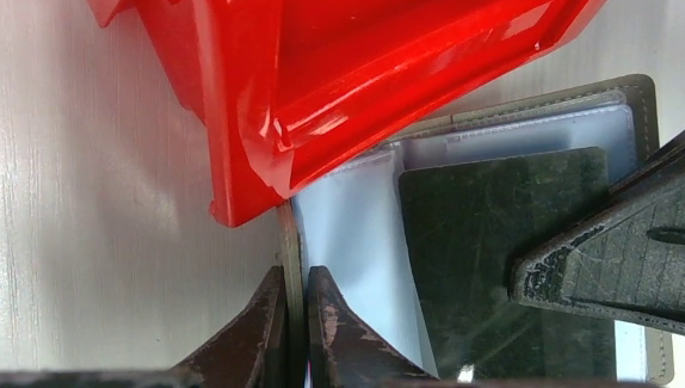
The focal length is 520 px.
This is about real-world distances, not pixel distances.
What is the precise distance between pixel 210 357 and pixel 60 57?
81 millimetres

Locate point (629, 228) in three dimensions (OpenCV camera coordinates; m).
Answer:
(0.071, 0.009, 0.133)

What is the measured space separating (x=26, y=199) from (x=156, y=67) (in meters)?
0.044

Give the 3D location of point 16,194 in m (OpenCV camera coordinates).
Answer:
(-0.076, 0.000, 0.114)

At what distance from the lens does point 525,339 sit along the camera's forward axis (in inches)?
5.99

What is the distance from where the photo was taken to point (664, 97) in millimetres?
235

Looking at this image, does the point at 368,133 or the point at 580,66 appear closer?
the point at 368,133

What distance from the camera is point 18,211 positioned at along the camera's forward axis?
0.374 feet

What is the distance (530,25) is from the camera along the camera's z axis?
0.139 metres

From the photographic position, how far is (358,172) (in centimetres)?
14.9

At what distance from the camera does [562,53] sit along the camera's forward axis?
20.0 cm

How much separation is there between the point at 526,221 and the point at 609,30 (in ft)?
0.366

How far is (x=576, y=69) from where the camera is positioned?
20.5 cm

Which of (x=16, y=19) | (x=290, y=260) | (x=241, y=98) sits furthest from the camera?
(x=290, y=260)

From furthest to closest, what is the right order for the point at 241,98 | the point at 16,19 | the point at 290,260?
the point at 290,260 → the point at 16,19 → the point at 241,98

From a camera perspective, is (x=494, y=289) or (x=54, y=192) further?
(x=494, y=289)

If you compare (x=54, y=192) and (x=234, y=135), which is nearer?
(x=234, y=135)

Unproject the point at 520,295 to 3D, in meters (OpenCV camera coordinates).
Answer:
(0.049, 0.028, 0.145)

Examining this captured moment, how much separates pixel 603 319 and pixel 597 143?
0.049 meters

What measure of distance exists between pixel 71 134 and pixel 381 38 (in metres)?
0.076

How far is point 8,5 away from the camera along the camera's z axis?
11.0 cm

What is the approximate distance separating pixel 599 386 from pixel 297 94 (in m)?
0.075

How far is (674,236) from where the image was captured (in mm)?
130
